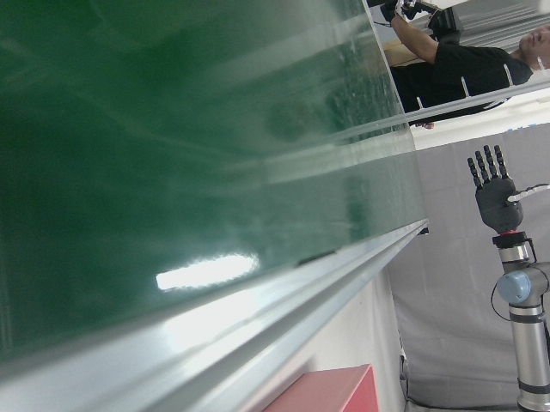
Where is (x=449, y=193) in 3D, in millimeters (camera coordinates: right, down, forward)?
(662, -47, 1515)

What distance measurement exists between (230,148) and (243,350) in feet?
0.137

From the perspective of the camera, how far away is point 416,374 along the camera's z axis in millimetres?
1540

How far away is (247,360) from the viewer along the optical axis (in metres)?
0.076

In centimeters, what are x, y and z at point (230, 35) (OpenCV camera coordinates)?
(-1.1, -4.2, 9.8)

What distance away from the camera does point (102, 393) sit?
54 millimetres

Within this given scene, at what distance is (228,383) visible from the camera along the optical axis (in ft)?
0.224

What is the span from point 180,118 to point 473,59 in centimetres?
176.9

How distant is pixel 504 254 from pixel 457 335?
50.8 cm

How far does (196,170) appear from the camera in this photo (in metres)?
0.073

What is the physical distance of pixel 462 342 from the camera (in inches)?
59.24

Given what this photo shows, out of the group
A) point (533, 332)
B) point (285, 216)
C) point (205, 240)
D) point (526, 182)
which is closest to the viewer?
point (205, 240)

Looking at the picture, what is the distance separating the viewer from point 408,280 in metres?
1.581

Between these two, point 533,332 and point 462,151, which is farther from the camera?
point 462,151

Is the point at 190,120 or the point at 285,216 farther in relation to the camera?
the point at 285,216

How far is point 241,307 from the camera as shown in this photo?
0.080 meters

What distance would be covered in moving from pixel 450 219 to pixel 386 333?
1.695ft

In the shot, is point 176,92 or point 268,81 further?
point 268,81

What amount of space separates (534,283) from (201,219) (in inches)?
46.22

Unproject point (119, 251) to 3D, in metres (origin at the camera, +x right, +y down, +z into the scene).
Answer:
(-0.022, 0.007, 0.056)

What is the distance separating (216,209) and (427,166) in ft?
5.220

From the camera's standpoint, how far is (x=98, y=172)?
0.056 m

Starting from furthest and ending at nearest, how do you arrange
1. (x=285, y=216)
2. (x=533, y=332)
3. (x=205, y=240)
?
(x=533, y=332) > (x=285, y=216) > (x=205, y=240)
